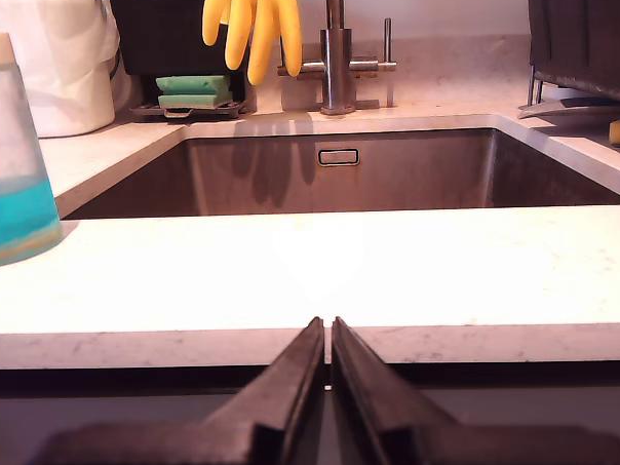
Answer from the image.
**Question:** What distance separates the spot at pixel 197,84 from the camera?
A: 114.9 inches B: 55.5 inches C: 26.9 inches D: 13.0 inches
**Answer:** C: 26.9 inches

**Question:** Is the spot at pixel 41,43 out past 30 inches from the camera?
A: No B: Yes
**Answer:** A: No

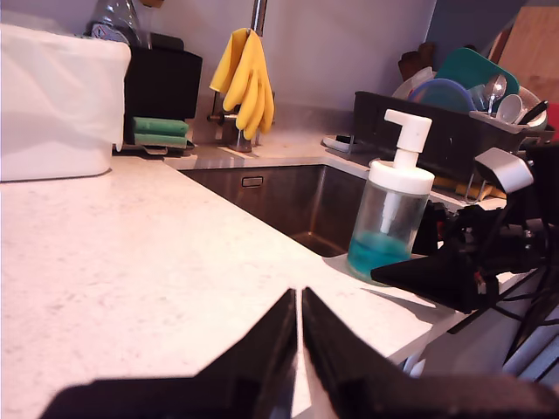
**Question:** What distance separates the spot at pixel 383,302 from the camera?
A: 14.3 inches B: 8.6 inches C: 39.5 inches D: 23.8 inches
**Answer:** A: 14.3 inches

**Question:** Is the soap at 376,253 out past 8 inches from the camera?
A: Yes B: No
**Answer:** A: Yes

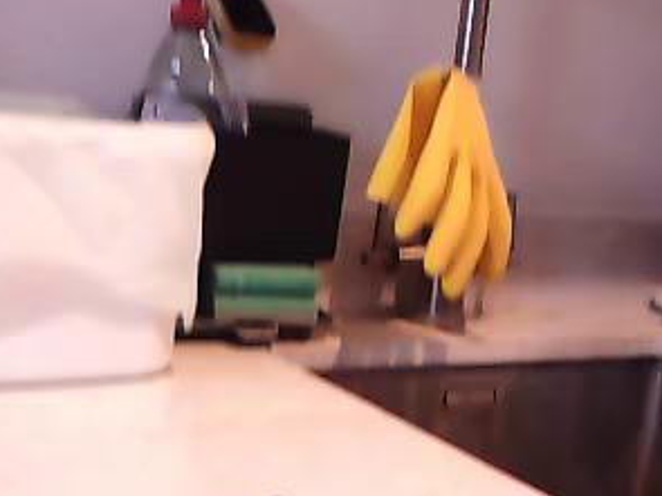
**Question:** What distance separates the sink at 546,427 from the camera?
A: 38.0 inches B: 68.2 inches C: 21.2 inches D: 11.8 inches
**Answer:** A: 38.0 inches

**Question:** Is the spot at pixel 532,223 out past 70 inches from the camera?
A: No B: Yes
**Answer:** A: No

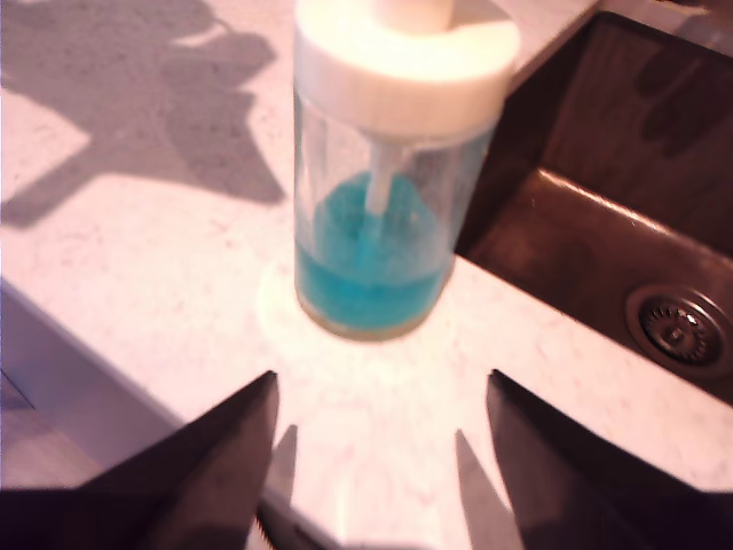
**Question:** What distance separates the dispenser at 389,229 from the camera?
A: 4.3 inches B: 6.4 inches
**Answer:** B: 6.4 inches

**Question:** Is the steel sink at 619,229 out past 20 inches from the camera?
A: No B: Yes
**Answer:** B: Yes

